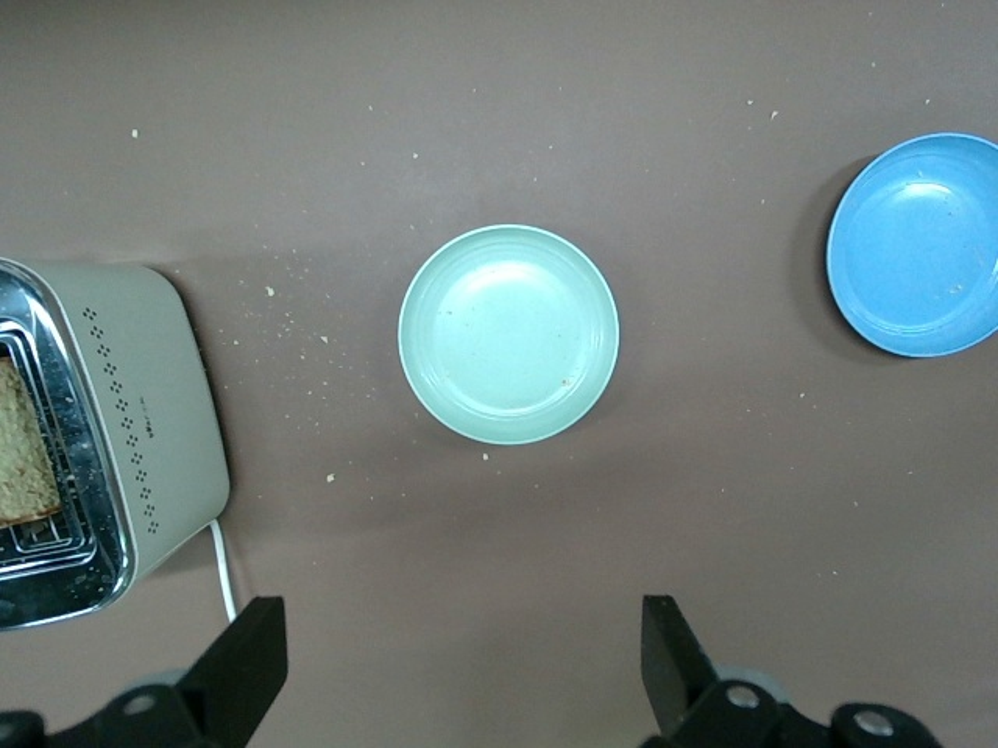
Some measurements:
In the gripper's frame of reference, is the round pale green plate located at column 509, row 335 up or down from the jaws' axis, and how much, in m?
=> 0.068 m up
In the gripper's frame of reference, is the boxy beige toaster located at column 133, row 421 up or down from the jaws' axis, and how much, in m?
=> 0.010 m up
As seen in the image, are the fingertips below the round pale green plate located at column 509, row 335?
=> Yes
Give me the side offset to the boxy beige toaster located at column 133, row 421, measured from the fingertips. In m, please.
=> 0.254 m left
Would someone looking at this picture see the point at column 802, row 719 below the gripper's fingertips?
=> Yes
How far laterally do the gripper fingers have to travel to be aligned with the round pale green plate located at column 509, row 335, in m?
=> 0.014 m right
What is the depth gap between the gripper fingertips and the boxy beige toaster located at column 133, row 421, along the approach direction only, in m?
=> Roughly 0.265 m
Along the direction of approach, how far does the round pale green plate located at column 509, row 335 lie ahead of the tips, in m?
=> Roughly 0.402 m
